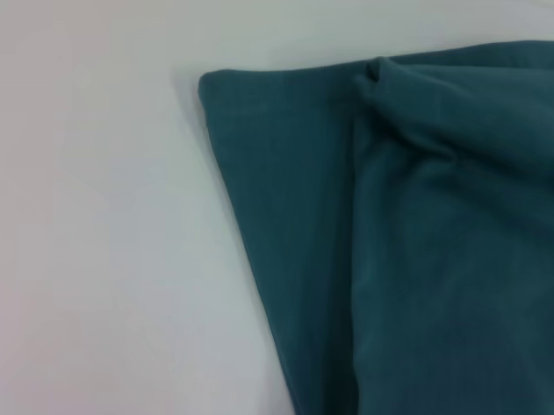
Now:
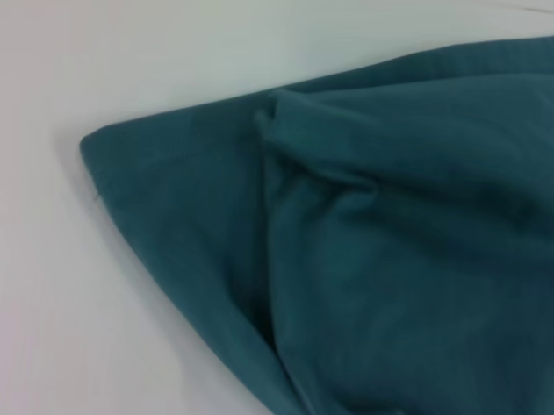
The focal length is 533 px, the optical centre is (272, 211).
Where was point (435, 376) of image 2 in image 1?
[494, 332]
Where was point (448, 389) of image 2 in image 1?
[505, 344]
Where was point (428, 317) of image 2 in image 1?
[491, 280]
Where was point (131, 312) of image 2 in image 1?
[233, 239]
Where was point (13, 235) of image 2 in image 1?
[135, 159]
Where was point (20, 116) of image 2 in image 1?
[143, 55]
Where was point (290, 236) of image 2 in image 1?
[373, 192]
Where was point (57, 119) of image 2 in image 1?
[174, 63]
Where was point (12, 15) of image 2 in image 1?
out of view
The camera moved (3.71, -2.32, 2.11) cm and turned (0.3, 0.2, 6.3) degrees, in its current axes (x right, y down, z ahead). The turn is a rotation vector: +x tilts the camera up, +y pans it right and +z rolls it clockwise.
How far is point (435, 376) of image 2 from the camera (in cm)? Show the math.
In image 1: (494, 332)
Lens distortion: small
Corrected for the turn = (494, 332) rotated by (-0.3, -0.2, -6.3) degrees = (504, 310)
Shift in x = 504 - 435 = 69 px
Pixels from centre = 504 - 272 = 232 px
Depth = (focal length * move right - pixels from centre * move ahead) / shift = (533 * 3.71 - 232 * 2.11) / 69 = (1977.43 - 489.52) / 69 = 1487.91 / 69 = 21.6 cm
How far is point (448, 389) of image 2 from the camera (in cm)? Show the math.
In image 1: (505, 344)
Lens distortion: small
Corrected for the turn = (505, 344) rotated by (-0.3, -0.2, -6.3) degrees = (516, 320)
Shift in y = 320 - 389 = -69 px
Pixels from centre = 320 - 211 = 109 px
Depth = (focal length * move down - pixels from centre * move ahead) / shift = (533 * (-2.32) - 109 * 2.11) / (-69) = (-1236.56 - 229.99) / (-69) = -1466.55 / (-69) = 21.3 cm
